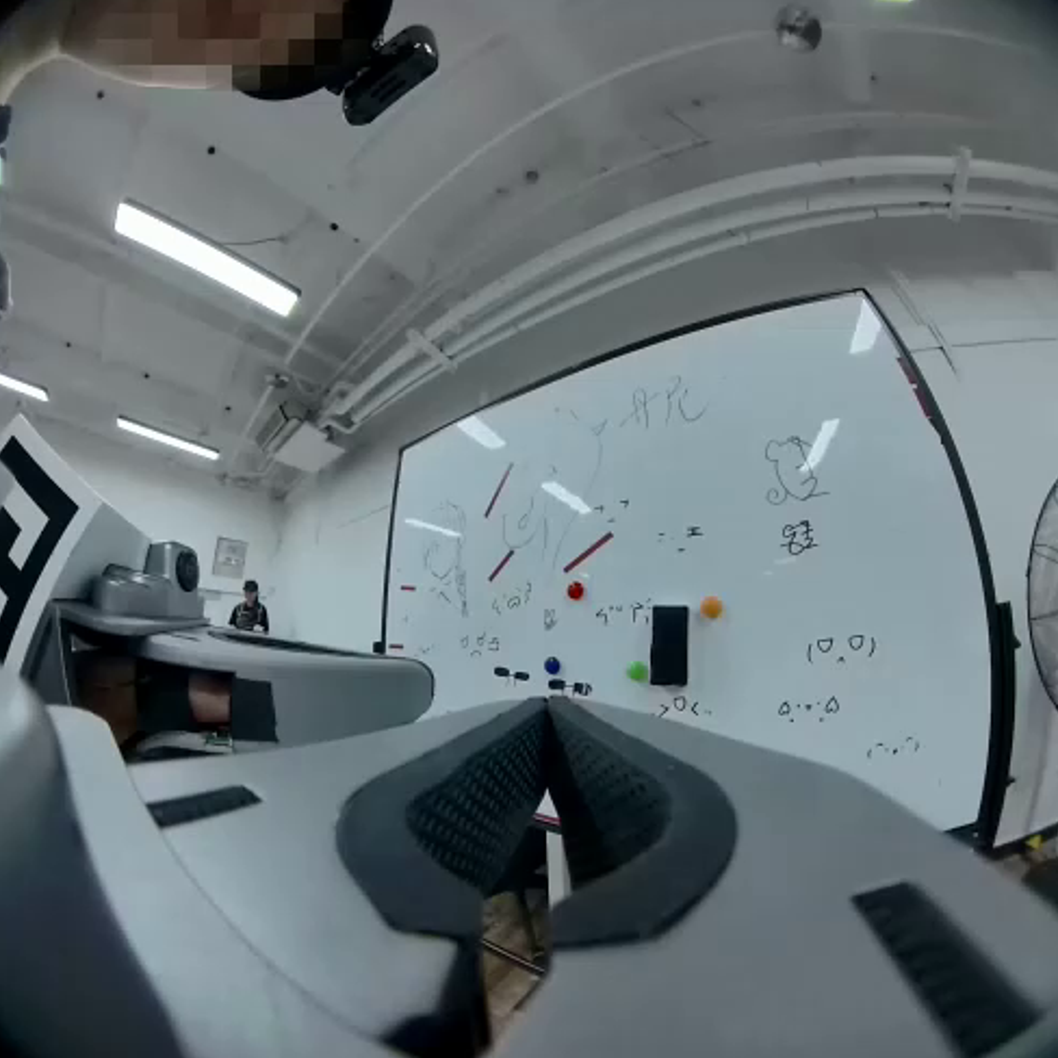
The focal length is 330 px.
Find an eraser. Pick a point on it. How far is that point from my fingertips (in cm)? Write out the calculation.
Where the fingertips would meet: pixel (527, 689), depth ≈ 10.7 cm
Eraser: pixel (666, 644), depth ≈ 43.0 cm
Forward = object depth − fingertip depth = 43.0 − 10.7 = 32.3 cm
Right of the fingertips ≈ 17.3 cm
Down from the fingertips ≈ 10.0 cm
Straight-line distance = √(forward² + right² + down²) = √(32.3² + 17.3² + 10.0²) = 38.0 cm
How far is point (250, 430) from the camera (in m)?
2.840
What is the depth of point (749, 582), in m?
0.414
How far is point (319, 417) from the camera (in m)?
2.672
